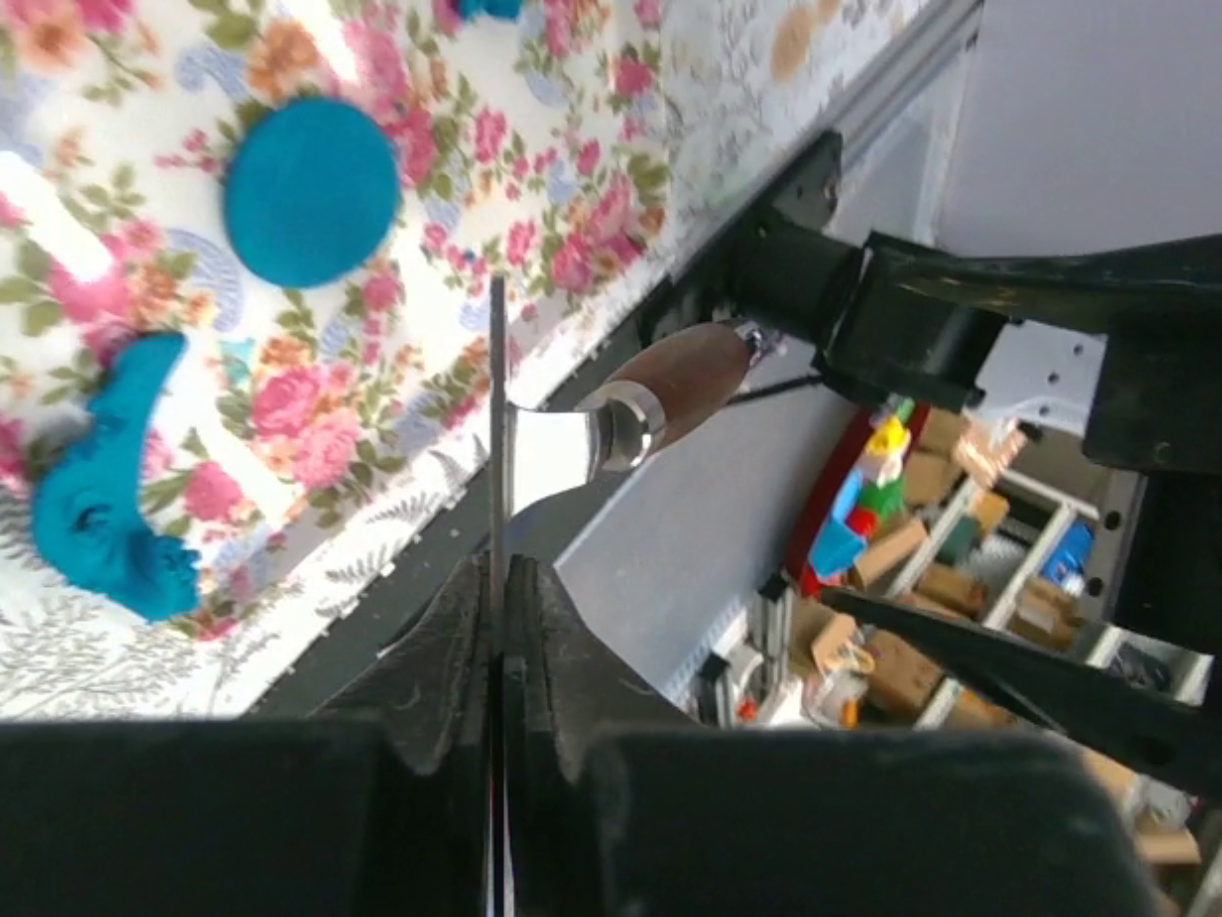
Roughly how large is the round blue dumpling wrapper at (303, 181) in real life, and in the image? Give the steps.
Real span ≈ 5.8 cm
Endpoints: (266, 117), (354, 268)
Span in the image = √((354 − 266)² + (268 − 117)²) = 175 px
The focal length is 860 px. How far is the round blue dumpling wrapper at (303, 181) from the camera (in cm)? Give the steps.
Distance = focal length × real span ÷ span in the image = 860 × 5.8 ÷ 175 = 28.5 cm
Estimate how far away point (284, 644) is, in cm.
38.1
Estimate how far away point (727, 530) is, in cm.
74.5
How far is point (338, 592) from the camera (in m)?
0.393
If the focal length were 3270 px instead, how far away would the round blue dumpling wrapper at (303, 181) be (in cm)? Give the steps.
Distance = focal length × real span ÷ span in the image = 3270 × 5.8 ÷ 175 = 108.4 cm
